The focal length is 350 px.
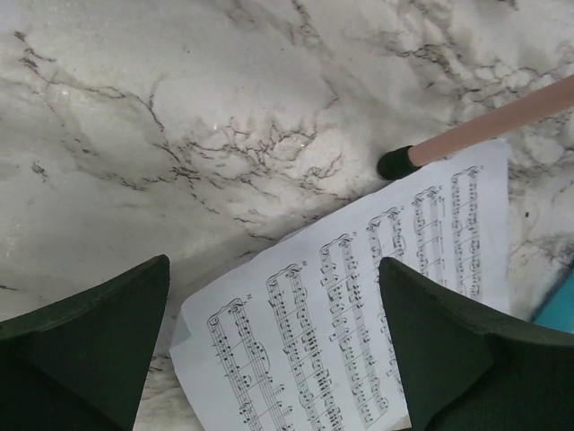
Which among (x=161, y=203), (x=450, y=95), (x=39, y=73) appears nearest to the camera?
(x=39, y=73)

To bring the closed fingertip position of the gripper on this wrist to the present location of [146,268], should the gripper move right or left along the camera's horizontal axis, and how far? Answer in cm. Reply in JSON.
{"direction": "left", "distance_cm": 4.5}

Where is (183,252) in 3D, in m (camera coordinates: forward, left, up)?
(0.191, 0.058, -0.018)

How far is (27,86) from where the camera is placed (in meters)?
0.145

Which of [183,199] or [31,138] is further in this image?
[183,199]

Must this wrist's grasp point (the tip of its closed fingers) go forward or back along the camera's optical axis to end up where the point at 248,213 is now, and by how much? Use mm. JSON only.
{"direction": "forward", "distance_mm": 56}

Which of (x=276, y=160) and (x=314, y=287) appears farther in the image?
(x=314, y=287)

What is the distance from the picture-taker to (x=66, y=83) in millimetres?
151

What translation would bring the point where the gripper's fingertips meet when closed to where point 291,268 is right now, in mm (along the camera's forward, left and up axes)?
(70, -8, -11)

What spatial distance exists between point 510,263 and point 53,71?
403 millimetres

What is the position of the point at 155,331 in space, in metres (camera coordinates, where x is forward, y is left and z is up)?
(0.132, 0.051, -0.042)

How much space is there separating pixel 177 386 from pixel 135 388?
0.332 ft

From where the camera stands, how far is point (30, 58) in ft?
0.471

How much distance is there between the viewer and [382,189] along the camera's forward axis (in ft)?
0.789

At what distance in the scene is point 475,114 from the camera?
28.4 cm

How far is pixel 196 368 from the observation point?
0.630 ft

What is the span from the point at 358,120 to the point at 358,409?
0.225m

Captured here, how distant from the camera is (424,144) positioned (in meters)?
0.213

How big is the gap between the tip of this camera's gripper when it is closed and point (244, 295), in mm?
64

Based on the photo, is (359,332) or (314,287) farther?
(359,332)

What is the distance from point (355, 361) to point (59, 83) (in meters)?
0.256

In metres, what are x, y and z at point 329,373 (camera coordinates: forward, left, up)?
(0.259, -0.029, -0.114)

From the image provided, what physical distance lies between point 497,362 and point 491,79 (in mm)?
290

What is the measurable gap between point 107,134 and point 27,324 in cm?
10.9

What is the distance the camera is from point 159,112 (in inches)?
6.74

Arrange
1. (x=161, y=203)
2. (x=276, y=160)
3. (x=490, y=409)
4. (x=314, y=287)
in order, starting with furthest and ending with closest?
1. (x=314, y=287)
2. (x=276, y=160)
3. (x=161, y=203)
4. (x=490, y=409)

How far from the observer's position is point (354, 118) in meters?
0.227
